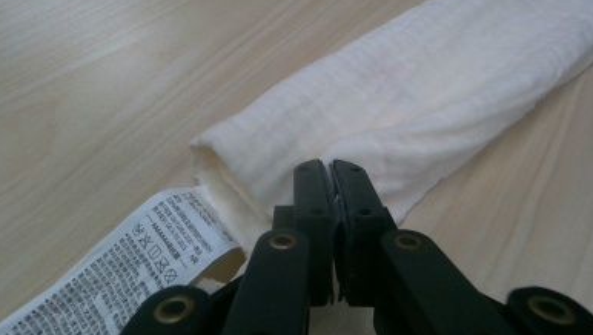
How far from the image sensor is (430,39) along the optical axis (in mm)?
169

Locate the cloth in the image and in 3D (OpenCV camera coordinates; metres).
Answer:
(430,106), at (0.055, -0.025, 0.136)

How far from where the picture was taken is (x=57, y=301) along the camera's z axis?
0.323 feet

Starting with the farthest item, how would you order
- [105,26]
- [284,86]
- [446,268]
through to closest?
[105,26]
[284,86]
[446,268]

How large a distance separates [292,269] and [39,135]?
122mm

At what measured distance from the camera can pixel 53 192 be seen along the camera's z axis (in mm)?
115

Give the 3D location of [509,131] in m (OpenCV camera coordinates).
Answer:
(0.085, -0.014, 0.133)

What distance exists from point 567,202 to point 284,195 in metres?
0.109

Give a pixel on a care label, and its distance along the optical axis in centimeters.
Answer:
(114, 275), 10.3 centimeters

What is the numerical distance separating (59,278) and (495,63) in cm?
19.9

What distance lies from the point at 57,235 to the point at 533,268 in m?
0.159

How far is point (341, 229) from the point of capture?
0.268 feet

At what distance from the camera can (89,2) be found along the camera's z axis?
167 mm

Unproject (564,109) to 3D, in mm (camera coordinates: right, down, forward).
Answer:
(120, -26, 149)

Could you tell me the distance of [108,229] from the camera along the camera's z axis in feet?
0.362

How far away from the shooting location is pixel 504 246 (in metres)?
0.115

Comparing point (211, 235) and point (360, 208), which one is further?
point (211, 235)

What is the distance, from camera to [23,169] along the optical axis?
0.390 ft

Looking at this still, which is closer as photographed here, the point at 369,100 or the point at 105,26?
the point at 369,100
